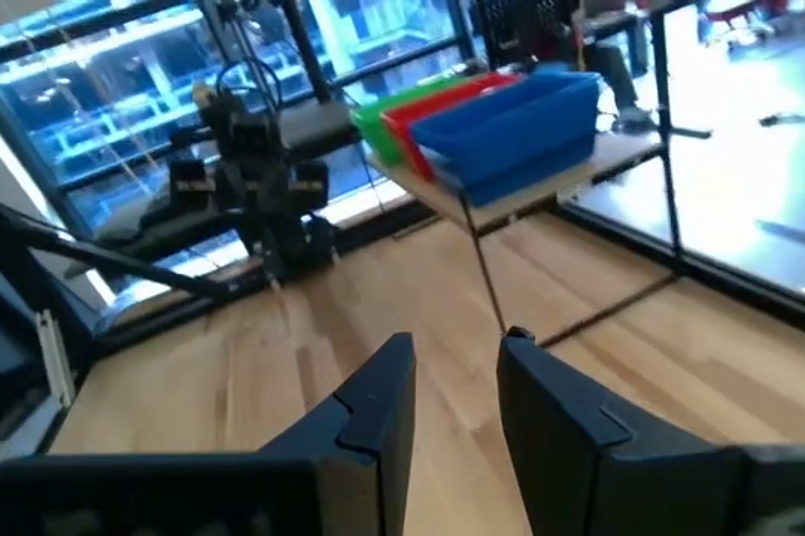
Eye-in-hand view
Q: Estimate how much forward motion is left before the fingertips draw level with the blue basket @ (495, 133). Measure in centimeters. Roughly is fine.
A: 31 cm
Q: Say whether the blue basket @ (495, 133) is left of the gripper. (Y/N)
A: N
